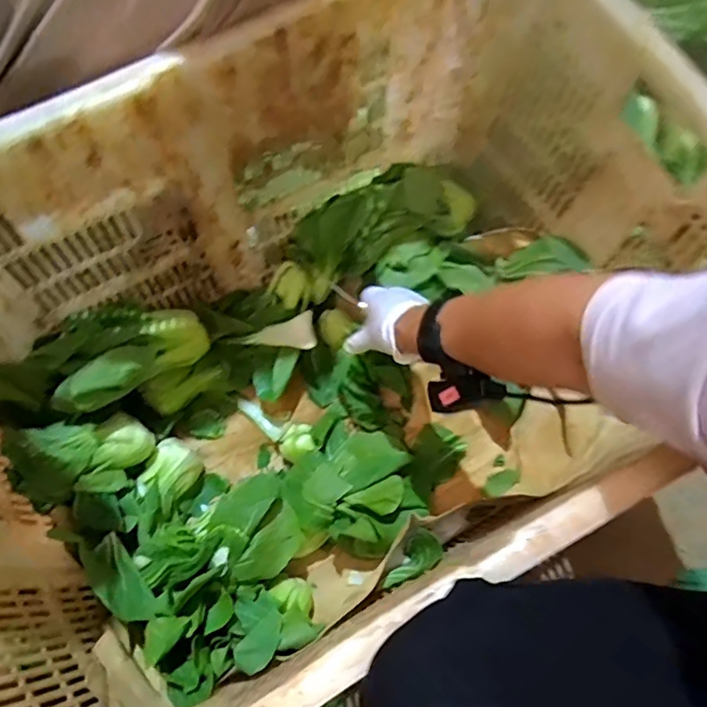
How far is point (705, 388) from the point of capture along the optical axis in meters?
0.254

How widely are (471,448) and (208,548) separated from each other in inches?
13.69

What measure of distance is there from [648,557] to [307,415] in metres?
0.457

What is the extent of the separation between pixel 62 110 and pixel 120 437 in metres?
0.302

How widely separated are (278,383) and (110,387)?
7.41 inches

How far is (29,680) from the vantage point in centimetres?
37.8

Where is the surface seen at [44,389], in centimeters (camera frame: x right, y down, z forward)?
(-31.6, 4.3, 58.1)

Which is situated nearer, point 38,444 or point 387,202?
point 38,444

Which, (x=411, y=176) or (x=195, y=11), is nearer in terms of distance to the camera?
(x=195, y=11)

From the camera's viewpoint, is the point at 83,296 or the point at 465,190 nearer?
the point at 83,296

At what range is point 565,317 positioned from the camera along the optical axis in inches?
14.55

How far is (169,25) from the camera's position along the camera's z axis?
1.532 ft

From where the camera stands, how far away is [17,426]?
1.877 ft

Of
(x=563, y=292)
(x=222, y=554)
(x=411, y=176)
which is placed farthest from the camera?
(x=411, y=176)

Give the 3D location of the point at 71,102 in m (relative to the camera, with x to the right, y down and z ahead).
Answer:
(-0.203, -0.171, 0.450)

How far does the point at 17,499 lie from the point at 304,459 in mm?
297

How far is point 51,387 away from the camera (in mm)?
579

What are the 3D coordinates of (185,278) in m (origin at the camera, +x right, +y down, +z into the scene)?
(-0.191, -0.075, 0.670)

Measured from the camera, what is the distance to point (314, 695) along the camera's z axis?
0.947 ft

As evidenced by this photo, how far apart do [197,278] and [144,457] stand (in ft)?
0.705

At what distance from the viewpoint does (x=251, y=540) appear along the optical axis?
547mm

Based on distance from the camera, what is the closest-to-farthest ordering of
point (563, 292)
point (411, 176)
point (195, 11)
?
point (563, 292) < point (195, 11) < point (411, 176)

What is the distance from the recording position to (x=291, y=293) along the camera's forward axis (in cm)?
71.0
